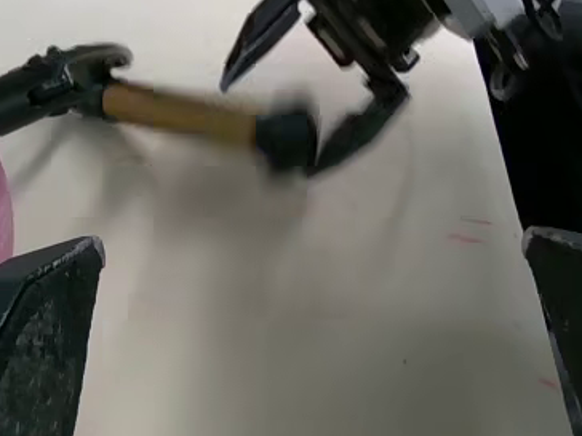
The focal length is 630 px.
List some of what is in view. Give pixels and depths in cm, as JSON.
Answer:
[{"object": "black end cap", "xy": [288, 136], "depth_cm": 31.7}]

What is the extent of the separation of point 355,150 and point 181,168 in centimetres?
10.9

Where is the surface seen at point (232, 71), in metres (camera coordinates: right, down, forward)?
(-0.029, -0.072, 0.310)

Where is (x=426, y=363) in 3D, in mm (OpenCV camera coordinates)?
(57, 62, 278)

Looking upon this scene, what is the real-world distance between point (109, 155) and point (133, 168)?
20 mm

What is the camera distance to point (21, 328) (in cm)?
6.9

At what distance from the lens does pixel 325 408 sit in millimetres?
254

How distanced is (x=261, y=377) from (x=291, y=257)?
0.077 metres

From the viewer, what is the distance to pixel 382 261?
331 millimetres

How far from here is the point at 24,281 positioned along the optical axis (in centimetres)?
7.4

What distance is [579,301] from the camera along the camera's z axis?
90mm

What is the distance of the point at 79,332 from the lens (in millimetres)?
90

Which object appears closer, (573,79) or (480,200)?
(480,200)

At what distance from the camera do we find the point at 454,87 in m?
0.515

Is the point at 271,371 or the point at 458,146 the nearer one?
the point at 271,371

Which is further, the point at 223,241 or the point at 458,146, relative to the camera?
the point at 458,146

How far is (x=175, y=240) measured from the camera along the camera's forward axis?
0.323 m

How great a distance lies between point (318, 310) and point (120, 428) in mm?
104
